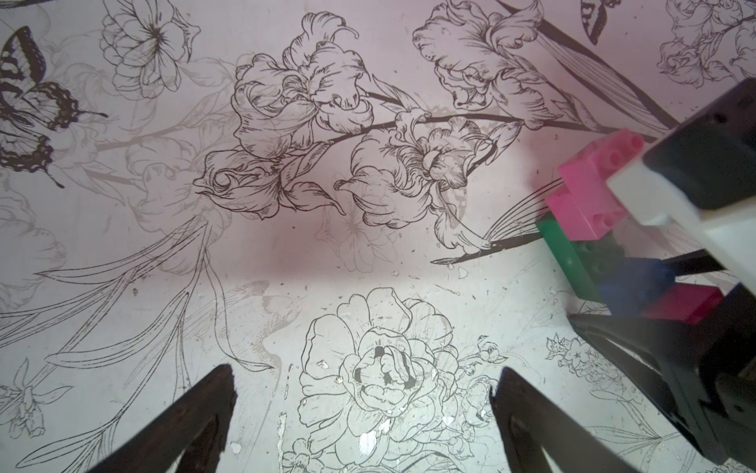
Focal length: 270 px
Measure the sideways offset of the green brick at pixel <589, 260> from the jaws.
Answer:
Around 0.144 meters right.
How far do the fingertips need to slide left or right to match up with the pink brick at pixel <584, 227>?
Answer:
From here, 0.126 meters right.
Give the along-axis distance from the fingertip plane to the lego at pixel <642, 284>.
Answer:
The lego at pixel <642, 284>: 0.068 meters.
What distance along the pointing axis separates the jaws from the pink brick at pixel <584, 227>?
Answer:
Approximately 0.075 meters.
Looking at the image, how far left or right of the fingertips is the lego at pixel <642, 284>?
Answer:
Roughly 0.169 meters right for the lego at pixel <642, 284>.
